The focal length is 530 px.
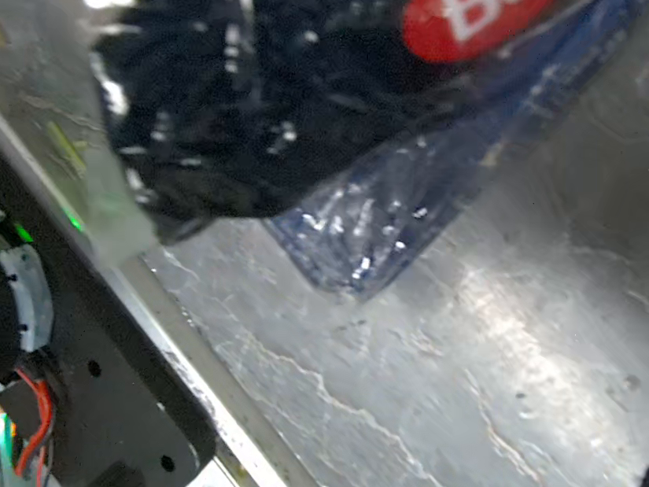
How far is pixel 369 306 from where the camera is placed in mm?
158

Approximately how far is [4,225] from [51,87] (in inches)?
1.87

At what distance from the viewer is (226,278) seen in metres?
0.18

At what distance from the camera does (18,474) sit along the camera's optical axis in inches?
9.10

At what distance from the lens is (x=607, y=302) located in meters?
0.13

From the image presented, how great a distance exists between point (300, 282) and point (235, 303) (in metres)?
0.03

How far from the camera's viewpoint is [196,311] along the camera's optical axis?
0.616 ft

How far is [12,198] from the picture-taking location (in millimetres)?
202

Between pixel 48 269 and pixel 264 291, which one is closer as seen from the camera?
pixel 264 291

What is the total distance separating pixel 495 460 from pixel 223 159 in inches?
4.85

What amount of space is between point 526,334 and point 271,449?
0.10m

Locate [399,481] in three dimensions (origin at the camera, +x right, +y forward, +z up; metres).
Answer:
(0.025, 0.171, -0.069)

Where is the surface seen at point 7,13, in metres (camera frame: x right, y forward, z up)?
(-0.104, 0.187, 0.073)

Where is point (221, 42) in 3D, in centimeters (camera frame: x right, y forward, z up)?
(-1.2, 6.6, 2.3)

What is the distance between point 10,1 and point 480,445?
200mm

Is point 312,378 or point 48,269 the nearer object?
point 312,378

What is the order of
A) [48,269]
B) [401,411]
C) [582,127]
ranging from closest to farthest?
[582,127]
[401,411]
[48,269]

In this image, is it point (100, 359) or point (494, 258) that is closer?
point (494, 258)

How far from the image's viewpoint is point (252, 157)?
0.245 ft

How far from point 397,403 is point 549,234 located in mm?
68

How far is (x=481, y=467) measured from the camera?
157 millimetres

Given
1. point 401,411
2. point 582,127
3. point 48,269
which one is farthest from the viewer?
point 48,269

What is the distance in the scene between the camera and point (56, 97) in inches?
7.41
